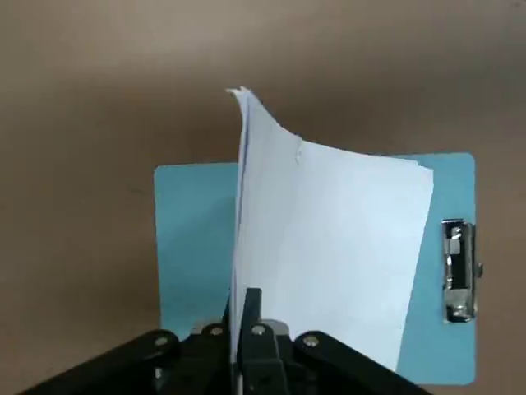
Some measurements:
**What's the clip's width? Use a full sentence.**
A gripper closing on the clip needs an opening of about 3.2 centimetres.

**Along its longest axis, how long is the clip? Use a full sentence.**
The true length of the clip, not its pixel size, is 9.6 centimetres.

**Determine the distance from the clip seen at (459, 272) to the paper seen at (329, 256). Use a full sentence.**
The distance of the clip from the paper is about 12.7 centimetres.

